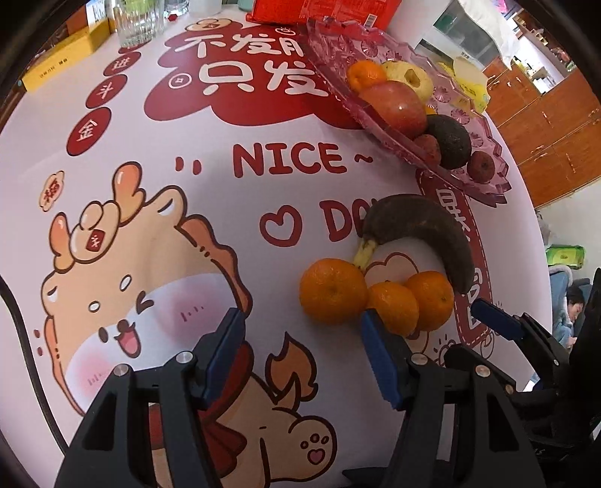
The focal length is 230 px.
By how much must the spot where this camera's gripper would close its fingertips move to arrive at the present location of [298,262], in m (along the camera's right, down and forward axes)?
(0.000, -0.030, 0.022)

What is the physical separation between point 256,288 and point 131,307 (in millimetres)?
84

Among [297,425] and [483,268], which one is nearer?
[297,425]

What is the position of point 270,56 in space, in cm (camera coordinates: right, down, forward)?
(-3.5, -24.0, 20.2)

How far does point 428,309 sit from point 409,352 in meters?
0.073

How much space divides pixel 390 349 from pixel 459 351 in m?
0.061

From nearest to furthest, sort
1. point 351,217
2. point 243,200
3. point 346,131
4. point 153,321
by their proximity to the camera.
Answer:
point 153,321
point 243,200
point 351,217
point 346,131

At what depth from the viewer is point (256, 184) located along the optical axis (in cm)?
15.7

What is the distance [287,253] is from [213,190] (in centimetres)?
6.7

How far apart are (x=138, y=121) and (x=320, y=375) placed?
0.828ft

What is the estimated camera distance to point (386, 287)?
0.434 ft

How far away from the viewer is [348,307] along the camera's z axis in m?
0.122

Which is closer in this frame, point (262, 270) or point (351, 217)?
point (262, 270)

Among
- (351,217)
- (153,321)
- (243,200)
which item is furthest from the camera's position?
(351,217)

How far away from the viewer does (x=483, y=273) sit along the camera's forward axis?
0.693ft

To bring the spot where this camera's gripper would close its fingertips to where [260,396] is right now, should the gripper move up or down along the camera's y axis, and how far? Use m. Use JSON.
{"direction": "down", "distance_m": 0.055}

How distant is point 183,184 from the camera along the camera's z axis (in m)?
0.142

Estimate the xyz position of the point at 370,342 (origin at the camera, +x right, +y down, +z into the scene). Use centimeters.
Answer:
(3.3, 4.1, 9.9)

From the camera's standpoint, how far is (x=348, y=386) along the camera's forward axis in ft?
0.462

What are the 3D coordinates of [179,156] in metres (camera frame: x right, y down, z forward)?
(-0.090, -0.074, 0.146)

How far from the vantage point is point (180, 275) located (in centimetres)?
12.9

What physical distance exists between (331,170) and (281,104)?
0.084m

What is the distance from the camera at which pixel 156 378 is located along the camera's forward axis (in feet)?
0.213

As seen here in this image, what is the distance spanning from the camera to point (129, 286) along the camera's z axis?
11.7 centimetres

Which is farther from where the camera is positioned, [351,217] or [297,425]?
[351,217]

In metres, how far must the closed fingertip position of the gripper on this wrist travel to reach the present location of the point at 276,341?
0.024

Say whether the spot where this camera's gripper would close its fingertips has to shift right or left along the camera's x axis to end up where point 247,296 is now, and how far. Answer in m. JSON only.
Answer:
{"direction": "left", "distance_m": 0.031}
